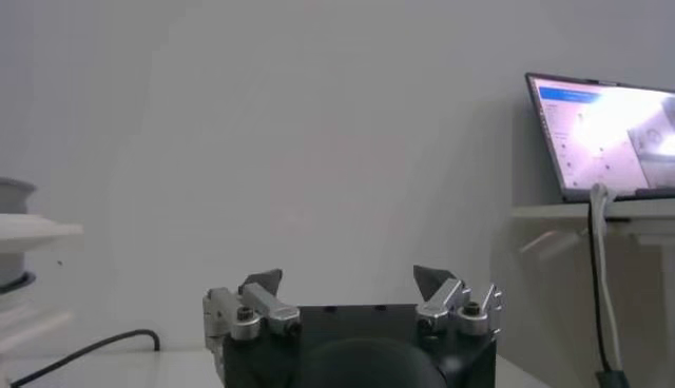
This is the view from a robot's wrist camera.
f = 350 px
Where along the depth axis is the point at <501, 128>, counting from the camera (mm)?
Answer: 642 mm
depth of the point at <34, 89>
(Unit: mm)
Answer: 509 mm
Camera-to-point at <389, 39> range (mm)?
Answer: 614 mm
